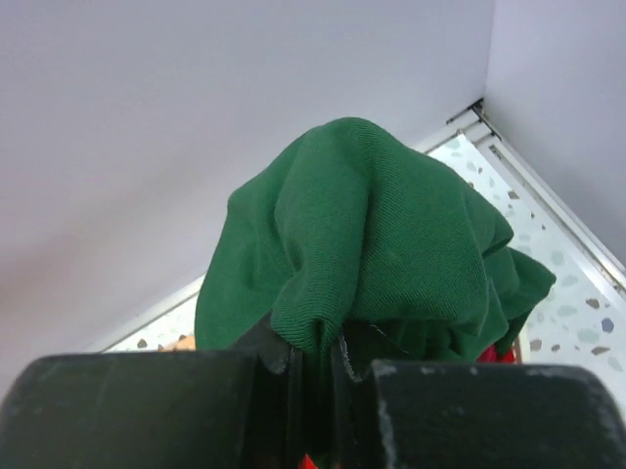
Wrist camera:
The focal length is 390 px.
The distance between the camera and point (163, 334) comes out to 61.1 cm.
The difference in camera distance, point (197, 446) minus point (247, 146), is -43.2 cm.
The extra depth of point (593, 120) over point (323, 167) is 27.9 cm.
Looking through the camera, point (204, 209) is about 52.1 cm away.
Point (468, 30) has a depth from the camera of 46.0 cm.
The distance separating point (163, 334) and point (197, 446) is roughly 64.3 cm.
